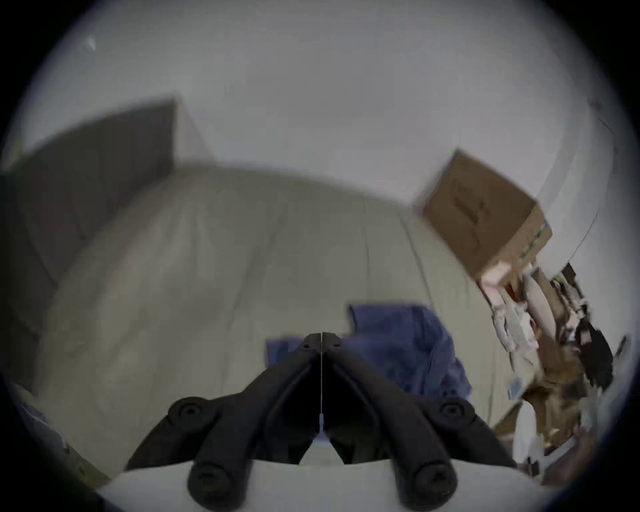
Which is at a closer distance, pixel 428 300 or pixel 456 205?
pixel 428 300

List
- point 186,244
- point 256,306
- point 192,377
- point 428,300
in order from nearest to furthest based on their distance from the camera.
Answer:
point 192,377
point 256,306
point 186,244
point 428,300

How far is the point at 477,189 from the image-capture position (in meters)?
0.72

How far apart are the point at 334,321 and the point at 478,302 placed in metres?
0.67

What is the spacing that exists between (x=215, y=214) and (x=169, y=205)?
18.4 cm

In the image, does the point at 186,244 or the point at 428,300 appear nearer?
the point at 186,244

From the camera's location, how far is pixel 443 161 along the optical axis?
2.924ft

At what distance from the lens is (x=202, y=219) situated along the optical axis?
1.557 feet

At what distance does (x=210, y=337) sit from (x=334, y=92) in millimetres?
980

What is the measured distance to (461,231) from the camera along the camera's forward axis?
2.683 ft

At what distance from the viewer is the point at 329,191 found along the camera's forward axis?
2.795 ft

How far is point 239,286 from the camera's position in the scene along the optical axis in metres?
0.36

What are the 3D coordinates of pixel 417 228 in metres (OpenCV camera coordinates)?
(0.492, -0.145, 0.871)

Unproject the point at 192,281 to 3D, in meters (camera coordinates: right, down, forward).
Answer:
(-0.264, 0.051, 0.333)

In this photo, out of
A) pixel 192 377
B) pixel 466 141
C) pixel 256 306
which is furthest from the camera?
pixel 466 141

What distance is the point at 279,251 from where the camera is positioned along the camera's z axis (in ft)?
1.54

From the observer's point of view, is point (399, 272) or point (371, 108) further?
point (371, 108)

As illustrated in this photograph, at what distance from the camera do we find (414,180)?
98.6 centimetres

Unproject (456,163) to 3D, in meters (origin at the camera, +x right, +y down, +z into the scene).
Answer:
(0.816, -0.557, 0.853)

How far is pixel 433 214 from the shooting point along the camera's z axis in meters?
1.03

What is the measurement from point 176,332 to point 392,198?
1176mm

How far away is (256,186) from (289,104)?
16.43 inches

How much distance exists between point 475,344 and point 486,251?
47.3 centimetres
